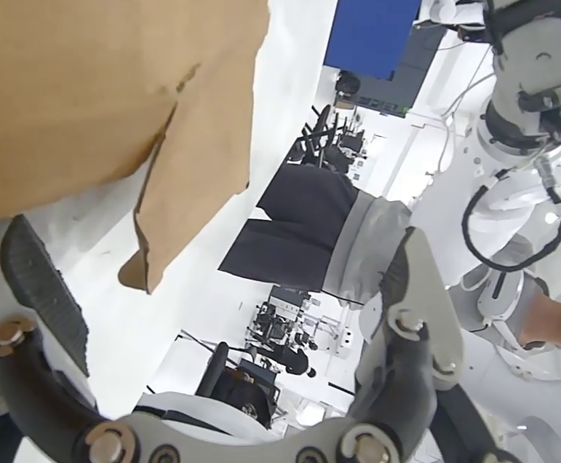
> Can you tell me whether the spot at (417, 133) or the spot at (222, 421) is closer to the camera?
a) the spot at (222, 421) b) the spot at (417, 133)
a)
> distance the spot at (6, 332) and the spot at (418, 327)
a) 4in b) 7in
a)
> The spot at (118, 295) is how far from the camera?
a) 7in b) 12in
a)
